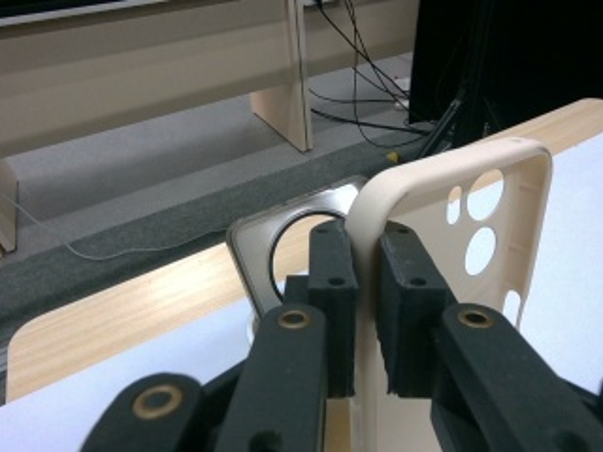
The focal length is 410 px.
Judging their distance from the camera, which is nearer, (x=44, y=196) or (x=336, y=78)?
(x=44, y=196)

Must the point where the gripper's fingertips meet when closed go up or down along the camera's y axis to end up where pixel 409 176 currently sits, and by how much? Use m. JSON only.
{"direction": "up", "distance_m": 0.023}

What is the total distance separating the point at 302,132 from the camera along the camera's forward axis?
1799mm

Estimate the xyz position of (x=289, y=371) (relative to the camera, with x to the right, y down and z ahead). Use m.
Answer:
(-0.002, 0.021, 0.059)

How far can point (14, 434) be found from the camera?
0.263 meters

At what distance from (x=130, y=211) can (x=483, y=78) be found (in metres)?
1.396

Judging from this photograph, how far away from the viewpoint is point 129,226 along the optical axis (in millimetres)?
1567

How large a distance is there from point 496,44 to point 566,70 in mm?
247

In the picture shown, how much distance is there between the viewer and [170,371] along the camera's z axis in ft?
0.940

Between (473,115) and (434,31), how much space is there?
0.330 m

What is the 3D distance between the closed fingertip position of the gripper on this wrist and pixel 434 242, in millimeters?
58

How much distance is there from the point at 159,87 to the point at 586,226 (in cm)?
141.5

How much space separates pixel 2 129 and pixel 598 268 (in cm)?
157.1

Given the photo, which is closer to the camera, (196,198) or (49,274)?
(49,274)

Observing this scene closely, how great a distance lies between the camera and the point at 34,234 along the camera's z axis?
158.4cm

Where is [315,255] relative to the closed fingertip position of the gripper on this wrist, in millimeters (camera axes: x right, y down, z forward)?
(-13, -1, -20)

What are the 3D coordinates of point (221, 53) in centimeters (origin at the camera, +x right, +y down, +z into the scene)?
(-28.3, -61.5, 147.5)

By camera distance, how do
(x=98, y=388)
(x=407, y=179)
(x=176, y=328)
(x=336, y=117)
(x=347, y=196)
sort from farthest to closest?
(x=336, y=117) > (x=176, y=328) > (x=98, y=388) > (x=347, y=196) > (x=407, y=179)

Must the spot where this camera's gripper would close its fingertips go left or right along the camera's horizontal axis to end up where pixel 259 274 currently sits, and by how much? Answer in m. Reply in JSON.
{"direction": "left", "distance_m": 0.035}

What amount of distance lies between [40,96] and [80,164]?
0.709 meters

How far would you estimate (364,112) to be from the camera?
2105mm

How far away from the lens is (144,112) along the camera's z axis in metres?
1.475

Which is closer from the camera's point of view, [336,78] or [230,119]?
[230,119]

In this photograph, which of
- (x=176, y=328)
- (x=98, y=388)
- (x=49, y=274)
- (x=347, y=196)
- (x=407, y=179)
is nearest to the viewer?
(x=407, y=179)

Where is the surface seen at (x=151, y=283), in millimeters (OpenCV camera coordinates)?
(-136, 52, 381)

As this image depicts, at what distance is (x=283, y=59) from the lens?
5.196ft

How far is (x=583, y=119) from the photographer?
551 millimetres
